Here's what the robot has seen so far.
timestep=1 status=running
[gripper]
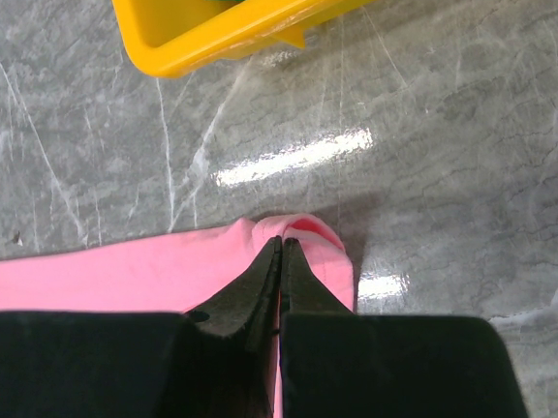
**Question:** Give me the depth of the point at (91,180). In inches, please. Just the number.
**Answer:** 11.6

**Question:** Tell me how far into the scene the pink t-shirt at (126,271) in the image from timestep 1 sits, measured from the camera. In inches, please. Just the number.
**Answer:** 11.5

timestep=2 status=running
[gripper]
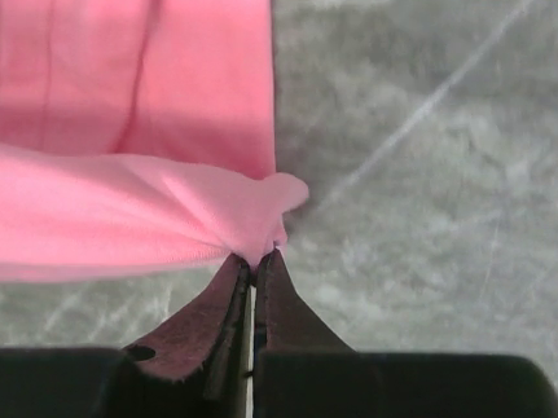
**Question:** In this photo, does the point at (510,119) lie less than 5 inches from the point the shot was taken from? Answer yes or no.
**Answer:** no

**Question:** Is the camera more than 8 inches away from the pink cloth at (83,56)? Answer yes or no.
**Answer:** yes

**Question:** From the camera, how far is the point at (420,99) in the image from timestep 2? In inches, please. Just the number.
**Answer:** 11.0

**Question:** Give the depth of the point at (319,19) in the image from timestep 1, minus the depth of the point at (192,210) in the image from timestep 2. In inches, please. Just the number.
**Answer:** 1.2

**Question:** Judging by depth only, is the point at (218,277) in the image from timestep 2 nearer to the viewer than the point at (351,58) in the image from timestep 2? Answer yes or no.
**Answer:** yes

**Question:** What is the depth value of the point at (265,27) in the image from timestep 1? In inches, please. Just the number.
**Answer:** 5.4

